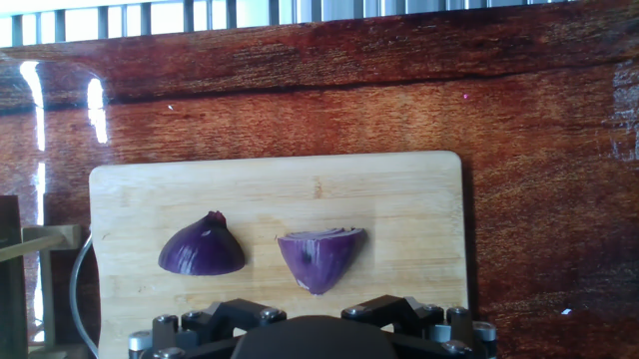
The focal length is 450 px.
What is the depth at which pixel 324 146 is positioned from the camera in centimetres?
42.5

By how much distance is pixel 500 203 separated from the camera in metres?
0.428

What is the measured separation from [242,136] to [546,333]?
1.125ft

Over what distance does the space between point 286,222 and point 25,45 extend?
294mm

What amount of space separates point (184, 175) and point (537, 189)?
329 mm

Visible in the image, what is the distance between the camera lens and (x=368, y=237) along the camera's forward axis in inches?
16.08

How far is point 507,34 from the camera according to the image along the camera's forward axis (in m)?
0.429

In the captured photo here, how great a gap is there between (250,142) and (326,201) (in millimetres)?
92

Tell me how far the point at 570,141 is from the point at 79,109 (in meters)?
0.462

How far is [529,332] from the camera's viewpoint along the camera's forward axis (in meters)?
0.428

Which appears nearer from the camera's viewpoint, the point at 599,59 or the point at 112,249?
the point at 112,249

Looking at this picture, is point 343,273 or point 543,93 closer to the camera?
point 343,273

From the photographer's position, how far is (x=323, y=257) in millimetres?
377

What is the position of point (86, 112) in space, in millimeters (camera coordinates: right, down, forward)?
(-219, -59, 420)

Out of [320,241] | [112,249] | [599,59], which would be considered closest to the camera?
[320,241]

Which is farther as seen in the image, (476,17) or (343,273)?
(476,17)

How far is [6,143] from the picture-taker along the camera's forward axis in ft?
1.374

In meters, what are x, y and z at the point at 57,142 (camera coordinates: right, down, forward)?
(-0.246, -0.031, 0.420)

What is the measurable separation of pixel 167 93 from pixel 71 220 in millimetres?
148

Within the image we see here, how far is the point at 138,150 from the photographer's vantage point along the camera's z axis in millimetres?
421

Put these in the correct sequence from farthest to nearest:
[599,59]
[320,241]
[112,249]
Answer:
[599,59]
[112,249]
[320,241]

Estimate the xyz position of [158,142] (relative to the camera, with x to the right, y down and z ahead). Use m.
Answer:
(-0.153, -0.031, 0.422)

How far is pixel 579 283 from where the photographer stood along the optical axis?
430 mm
